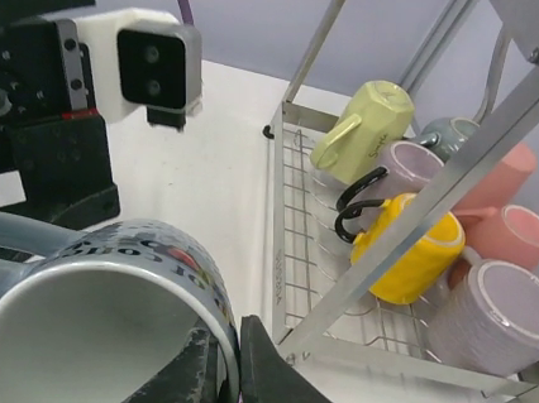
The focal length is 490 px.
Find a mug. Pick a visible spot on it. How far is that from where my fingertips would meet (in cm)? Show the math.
Where the fingertips would meet: at (231, 327), depth ≈ 14.9 cm
Mug: at (502, 318), depth ≈ 42.2 cm
Ahead = object depth - fingertip depth = 42.2 - 14.9 = 27.3 cm
Right of the fingertips ≈ 23.2 cm
Down from the fingertips ≈ 2.6 cm
Total distance = √(ahead² + right² + down²) = √(27.3² + 23.2² + 2.6²) = 35.9 cm
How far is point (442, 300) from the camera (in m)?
0.531
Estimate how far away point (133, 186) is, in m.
0.564
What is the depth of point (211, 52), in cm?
84.8
